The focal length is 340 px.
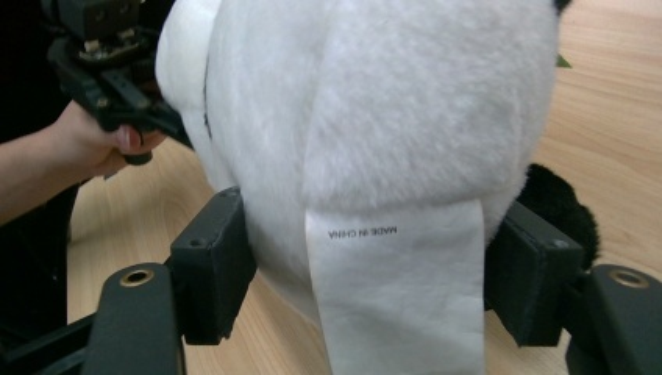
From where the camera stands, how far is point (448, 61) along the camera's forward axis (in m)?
0.065

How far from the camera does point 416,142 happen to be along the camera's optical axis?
6.8 centimetres

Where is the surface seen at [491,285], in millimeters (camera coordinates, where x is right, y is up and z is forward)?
(38, -23, 81)

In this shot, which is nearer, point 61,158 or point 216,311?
point 216,311

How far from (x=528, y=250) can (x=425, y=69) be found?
4.2 cm

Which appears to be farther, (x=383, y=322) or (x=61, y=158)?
(x=61, y=158)

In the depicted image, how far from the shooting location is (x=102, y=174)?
31.6cm

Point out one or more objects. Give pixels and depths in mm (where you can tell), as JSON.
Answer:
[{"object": "white sewn-in label", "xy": [395, 288], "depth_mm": 68}, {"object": "black limb", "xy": [559, 207]}]

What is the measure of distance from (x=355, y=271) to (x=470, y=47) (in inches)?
1.91

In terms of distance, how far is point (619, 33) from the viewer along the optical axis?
0.296 m

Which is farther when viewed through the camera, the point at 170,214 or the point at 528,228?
the point at 170,214

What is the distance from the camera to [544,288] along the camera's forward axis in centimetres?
6.6

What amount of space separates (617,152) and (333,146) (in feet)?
0.804

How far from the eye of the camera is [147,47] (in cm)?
23.9

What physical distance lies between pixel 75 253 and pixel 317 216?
1.365 ft

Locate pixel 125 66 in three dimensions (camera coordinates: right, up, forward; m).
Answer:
(-0.140, 0.083, 0.232)

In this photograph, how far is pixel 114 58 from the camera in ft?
0.732

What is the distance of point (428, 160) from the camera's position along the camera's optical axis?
6.9 cm
